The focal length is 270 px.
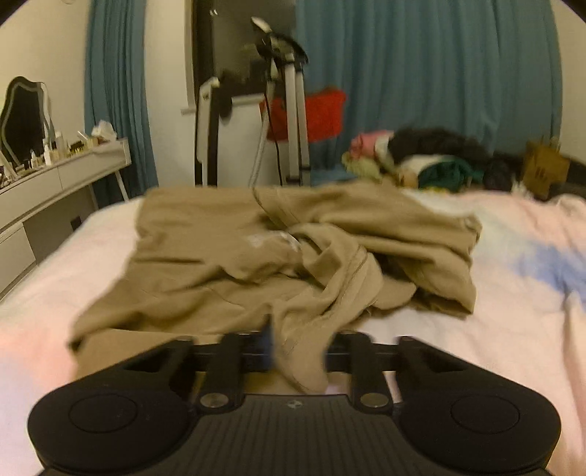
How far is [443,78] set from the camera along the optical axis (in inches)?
38.84

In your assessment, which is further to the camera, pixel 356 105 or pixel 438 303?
pixel 356 105

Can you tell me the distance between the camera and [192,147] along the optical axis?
152.9 centimetres

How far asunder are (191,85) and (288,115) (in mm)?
955

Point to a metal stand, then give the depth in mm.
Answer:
(289,121), 877 mm

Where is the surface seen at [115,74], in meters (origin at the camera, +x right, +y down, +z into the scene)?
(-1.136, -1.146, 1.135)

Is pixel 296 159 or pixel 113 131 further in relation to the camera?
pixel 113 131

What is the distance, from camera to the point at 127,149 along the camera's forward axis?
1.354 meters

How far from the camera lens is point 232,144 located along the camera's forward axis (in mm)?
1454

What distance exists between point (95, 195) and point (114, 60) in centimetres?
95.3

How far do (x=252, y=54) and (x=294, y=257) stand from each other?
65.07 inches

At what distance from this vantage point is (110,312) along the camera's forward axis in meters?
0.152

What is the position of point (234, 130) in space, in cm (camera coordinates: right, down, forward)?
(-35.1, -72.1, 141.5)

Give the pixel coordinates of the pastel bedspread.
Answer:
(513, 293)

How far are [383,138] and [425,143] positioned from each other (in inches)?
7.23

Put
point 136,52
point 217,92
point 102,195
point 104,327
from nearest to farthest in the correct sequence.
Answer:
point 104,327 < point 217,92 < point 136,52 < point 102,195

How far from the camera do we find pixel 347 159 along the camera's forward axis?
1.205 m

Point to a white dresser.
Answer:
(55, 183)

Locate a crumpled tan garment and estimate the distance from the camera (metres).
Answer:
(278, 256), 0.196 metres

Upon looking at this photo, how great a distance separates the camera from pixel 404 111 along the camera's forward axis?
114.3 cm

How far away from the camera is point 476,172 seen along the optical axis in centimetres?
88.0
